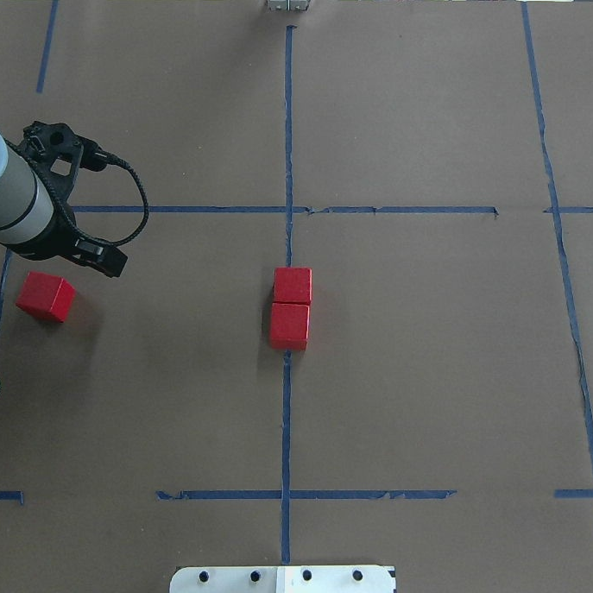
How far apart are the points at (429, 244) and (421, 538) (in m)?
0.398
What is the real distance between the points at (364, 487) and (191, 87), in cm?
66.5
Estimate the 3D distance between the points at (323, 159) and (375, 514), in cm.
51.5
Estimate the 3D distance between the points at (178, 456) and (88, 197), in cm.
40.5
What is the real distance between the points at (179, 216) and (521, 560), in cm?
64.6
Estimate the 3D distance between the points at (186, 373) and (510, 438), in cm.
43.5
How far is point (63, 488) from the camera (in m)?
0.758
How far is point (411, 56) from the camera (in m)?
1.000
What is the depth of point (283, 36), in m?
1.012
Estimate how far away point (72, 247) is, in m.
0.649
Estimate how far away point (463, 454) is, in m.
0.774
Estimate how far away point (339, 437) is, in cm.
78.3
